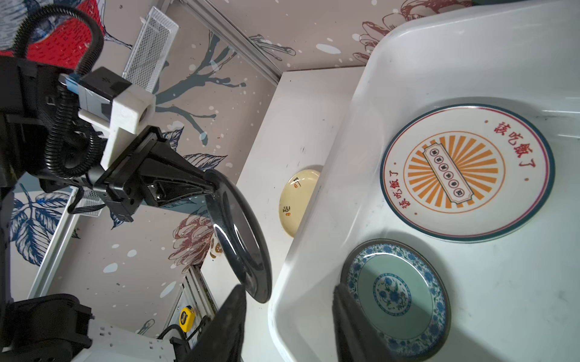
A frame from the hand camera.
Prompt: Considering only the vertical axis of the image, is the teal patterned plate near (395,291) down or up from the orange sunburst plate near (464,172)?
Response: Down

Prompt: Is the claw right of the orange sunburst plate near (464,172)?
Response: No

Prompt: Should the gripper move to the right or to the left in order to pull away from the teal patterned plate near (395,291)?
Response: Left

